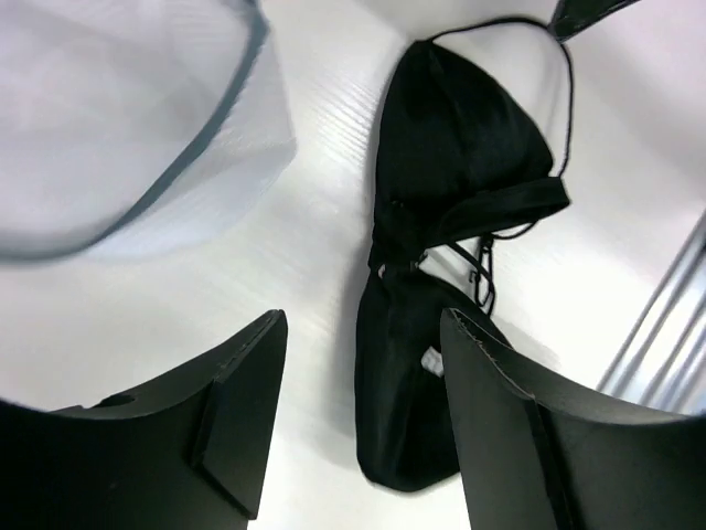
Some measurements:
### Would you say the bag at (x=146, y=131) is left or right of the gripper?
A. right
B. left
B

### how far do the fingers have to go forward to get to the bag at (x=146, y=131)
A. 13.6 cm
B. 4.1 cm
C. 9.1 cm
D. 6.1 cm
A

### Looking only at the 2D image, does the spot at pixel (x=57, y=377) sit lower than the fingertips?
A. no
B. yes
B

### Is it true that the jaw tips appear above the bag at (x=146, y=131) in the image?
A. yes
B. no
B

